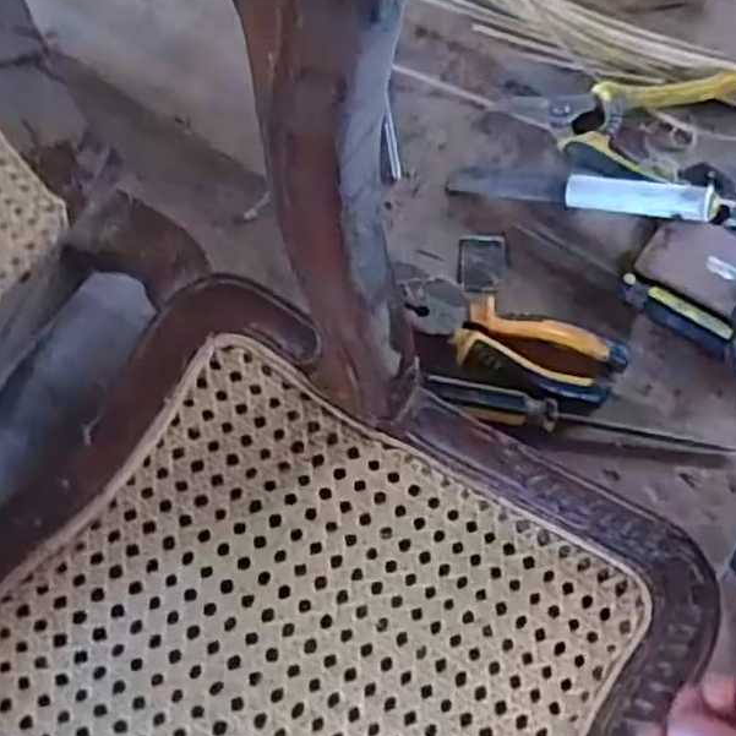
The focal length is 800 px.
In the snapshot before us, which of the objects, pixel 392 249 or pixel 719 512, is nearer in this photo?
pixel 719 512

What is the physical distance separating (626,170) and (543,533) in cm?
26.5

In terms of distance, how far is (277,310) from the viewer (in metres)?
0.51

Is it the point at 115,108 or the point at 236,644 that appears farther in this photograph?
the point at 115,108

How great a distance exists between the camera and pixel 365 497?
1.538 ft

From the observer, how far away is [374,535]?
463 millimetres

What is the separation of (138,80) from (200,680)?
46.0 centimetres

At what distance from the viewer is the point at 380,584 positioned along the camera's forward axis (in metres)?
0.45

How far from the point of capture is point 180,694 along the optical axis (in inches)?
17.34

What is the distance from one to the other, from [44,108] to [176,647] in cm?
31.2

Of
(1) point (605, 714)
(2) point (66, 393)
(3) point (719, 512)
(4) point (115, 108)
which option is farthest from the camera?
(4) point (115, 108)

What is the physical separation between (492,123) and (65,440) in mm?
382

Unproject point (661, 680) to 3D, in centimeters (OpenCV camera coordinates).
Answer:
(15.9, 16.8, 43.2)

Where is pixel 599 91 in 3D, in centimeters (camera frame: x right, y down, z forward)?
(17.3, -20.7, 57.9)

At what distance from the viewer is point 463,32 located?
0.63 meters

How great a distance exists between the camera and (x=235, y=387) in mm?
493

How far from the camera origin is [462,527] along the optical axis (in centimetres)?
46.1

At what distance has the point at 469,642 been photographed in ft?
1.45

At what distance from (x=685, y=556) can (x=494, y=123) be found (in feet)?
1.12

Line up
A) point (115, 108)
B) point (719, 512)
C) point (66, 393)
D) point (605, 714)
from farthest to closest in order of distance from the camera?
point (115, 108) > point (66, 393) > point (719, 512) > point (605, 714)

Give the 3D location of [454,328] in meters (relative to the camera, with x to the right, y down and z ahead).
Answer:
(0.058, -0.026, 0.530)

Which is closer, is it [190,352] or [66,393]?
[190,352]

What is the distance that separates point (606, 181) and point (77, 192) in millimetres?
347
